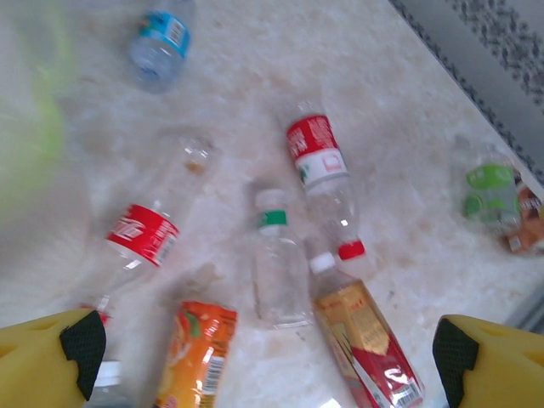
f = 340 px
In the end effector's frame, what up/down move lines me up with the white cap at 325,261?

down: 6.2 inches

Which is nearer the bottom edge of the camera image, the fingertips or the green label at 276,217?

the fingertips

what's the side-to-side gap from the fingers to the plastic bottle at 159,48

left: 5.4 inches

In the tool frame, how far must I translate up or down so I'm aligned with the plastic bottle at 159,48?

up: 2.6 inches

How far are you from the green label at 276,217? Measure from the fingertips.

11.9 inches

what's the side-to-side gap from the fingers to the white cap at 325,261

right: 2.6 inches

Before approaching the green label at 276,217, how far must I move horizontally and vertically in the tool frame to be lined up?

right: 0.4 inches, down: 4.4 inches

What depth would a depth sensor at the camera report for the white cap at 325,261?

15.4 inches

